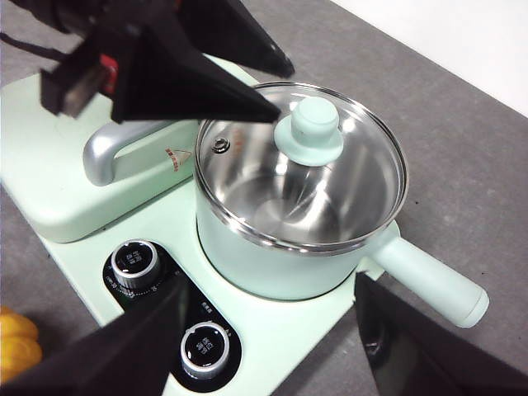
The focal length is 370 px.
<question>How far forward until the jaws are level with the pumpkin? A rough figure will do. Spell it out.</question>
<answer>Ten centimetres.</answer>
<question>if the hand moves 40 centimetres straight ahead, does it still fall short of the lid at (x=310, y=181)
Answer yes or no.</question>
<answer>No.</answer>
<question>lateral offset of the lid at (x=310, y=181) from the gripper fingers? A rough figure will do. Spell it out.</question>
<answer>Right by three centimetres.</answer>
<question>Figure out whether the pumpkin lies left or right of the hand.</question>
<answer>Left.</answer>
